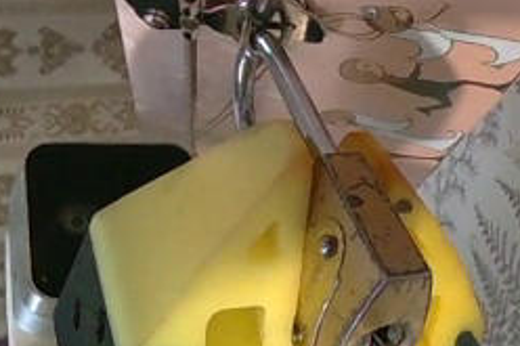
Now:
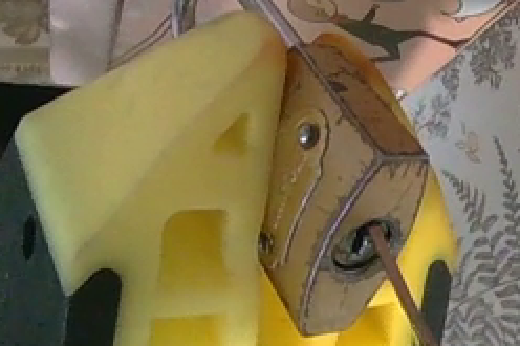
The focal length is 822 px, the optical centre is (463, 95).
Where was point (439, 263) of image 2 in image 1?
moved
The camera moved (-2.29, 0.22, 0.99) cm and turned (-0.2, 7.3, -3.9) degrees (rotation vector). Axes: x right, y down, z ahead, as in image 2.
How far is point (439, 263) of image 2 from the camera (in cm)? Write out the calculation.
Same point in image 1: it moved, so can't triangulate
Depth by eye ≈ 12.9 cm
